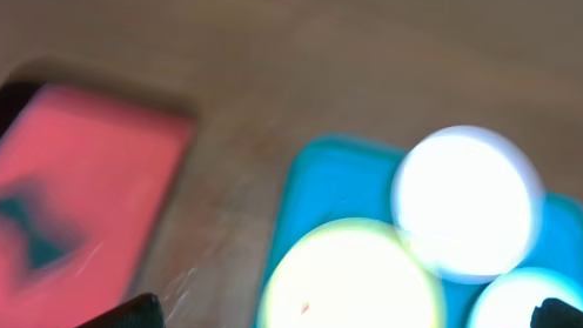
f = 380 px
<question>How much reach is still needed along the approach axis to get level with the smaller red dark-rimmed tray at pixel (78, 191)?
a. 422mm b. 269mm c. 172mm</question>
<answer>b</answer>
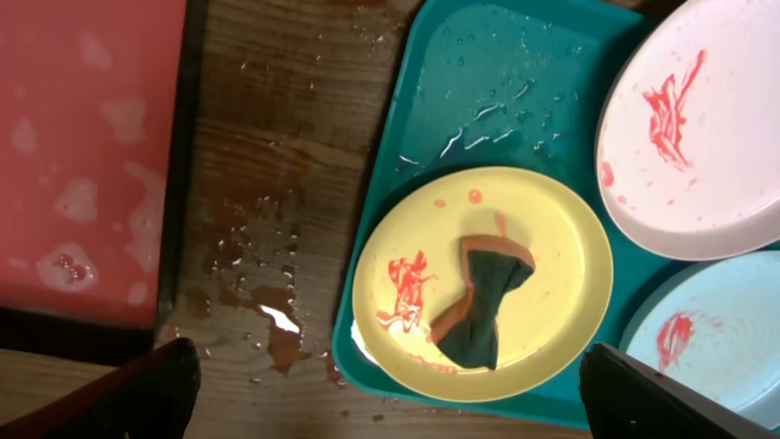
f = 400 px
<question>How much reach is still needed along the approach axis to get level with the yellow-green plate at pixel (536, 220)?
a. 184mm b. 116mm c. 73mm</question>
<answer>a</answer>
